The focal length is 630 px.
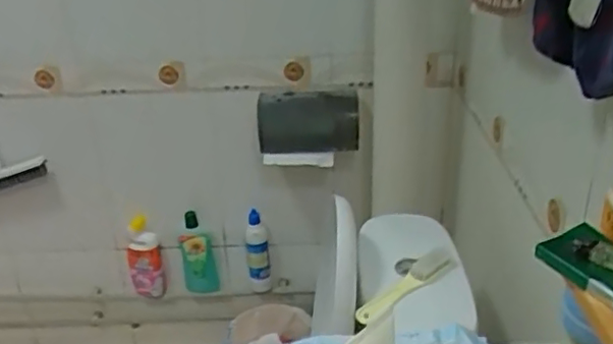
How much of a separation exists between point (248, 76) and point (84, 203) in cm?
56.5

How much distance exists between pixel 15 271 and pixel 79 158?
40.0 centimetres

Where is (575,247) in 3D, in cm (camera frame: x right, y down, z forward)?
(21.9, 6.2, 51.1)

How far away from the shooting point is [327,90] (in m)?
1.40

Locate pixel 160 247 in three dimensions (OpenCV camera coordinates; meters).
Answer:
(-0.382, 0.198, 1.644)

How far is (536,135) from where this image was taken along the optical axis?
991mm

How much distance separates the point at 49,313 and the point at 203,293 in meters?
0.45

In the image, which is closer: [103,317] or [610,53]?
[610,53]

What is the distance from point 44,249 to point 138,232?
26.7 cm

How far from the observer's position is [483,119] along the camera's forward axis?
4.039 feet

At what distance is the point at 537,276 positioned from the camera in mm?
1278

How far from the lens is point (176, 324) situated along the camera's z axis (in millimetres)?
1742

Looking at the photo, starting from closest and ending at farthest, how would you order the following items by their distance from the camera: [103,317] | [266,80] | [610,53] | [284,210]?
[610,53]
[266,80]
[284,210]
[103,317]

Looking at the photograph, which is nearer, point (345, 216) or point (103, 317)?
point (345, 216)

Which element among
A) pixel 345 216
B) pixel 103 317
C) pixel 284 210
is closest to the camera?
pixel 345 216

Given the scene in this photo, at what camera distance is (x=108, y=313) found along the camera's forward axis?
1.75 metres

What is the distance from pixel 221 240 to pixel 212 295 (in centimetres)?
17.6

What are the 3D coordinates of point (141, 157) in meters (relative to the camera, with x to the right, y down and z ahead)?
(-0.409, -0.036, 1.554)

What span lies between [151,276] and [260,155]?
500mm

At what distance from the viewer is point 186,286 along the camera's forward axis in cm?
167.5

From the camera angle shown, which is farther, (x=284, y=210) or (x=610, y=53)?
(x=284, y=210)

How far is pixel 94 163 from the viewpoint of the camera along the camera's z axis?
154.7 cm

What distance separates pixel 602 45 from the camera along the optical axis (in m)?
0.60
